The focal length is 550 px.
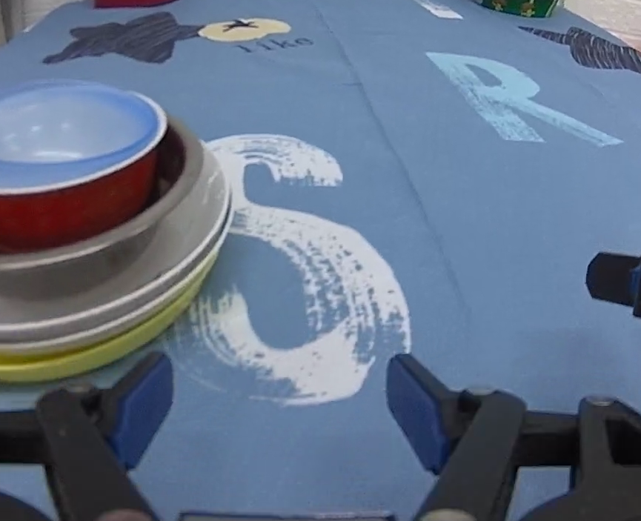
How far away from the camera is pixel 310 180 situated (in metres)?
0.330

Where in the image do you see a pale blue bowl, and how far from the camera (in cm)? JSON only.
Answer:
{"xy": [54, 134], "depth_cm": 24.4}

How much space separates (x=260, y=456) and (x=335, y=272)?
0.105 metres

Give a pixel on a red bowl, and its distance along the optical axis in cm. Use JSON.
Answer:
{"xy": [58, 208], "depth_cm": 19.1}

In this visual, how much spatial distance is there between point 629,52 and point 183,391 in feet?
2.365

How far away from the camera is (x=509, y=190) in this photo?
0.331 meters

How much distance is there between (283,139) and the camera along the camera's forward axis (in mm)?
371

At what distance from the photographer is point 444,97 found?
1.453 feet

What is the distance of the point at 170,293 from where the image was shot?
20.9 cm

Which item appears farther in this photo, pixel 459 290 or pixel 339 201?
pixel 339 201

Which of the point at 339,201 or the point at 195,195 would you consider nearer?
the point at 195,195

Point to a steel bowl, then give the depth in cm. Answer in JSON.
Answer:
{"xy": [35, 271], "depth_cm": 17.4}

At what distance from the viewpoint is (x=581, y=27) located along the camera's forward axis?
2.370ft

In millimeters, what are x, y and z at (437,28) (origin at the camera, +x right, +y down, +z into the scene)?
(147, -282, 625)

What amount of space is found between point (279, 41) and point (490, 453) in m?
0.548

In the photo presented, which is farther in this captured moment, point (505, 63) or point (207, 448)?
point (505, 63)

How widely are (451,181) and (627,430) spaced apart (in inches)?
10.54

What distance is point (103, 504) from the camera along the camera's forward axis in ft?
0.206

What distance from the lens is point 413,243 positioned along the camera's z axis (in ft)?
0.935

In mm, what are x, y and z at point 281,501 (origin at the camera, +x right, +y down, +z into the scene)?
(-12, 81, 173)

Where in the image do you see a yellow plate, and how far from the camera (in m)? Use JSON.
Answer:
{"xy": [50, 364], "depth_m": 0.193}

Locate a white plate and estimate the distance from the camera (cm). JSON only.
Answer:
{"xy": [95, 312], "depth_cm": 18.6}
